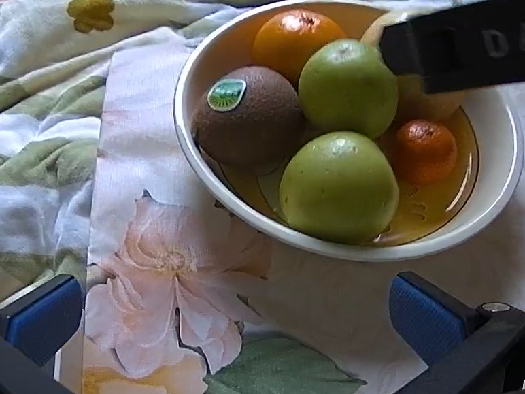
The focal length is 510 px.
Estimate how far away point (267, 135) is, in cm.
24.4
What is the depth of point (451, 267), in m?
0.240
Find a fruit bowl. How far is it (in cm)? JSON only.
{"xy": [493, 175], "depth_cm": 24.9}
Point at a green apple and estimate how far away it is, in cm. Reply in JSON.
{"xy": [338, 187], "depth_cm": 21.4}
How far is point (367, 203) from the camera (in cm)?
21.5
